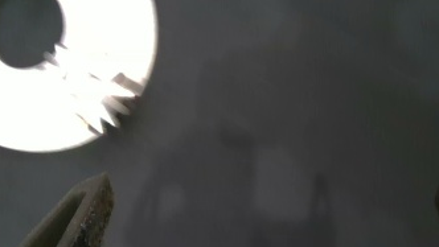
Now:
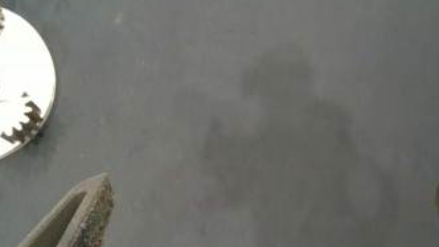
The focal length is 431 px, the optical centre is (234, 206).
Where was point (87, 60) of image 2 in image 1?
[202, 6]
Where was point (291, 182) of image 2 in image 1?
out of view
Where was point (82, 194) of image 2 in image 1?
on the gripper
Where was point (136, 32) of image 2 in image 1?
out of view
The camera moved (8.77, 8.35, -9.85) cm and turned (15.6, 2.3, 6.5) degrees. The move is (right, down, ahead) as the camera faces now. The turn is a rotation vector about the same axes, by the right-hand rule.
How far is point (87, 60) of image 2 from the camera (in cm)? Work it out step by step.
In image 1: (202, 6)
Lens distortion: small
Without the rotation = (202, 6) rotated by (-15.6, -2.3, -6.5) degrees = (173, 140)
Disparity in x = 173 - 87 = 86 px
Pixels from centre = 173 - 234 = -61 px
Depth = (focal length * move right - pixels from centre * move ahead) / disparity = (431 * 8.77 - (-61) * (-9.85)) / 86 = (3779.87 - 600.85) / 86 = 3179.02 / 86 = 37.0 cm
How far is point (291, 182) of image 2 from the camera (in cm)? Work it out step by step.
In image 1: out of view, so can't triangulate
Depth by eye ~ 36.5 cm
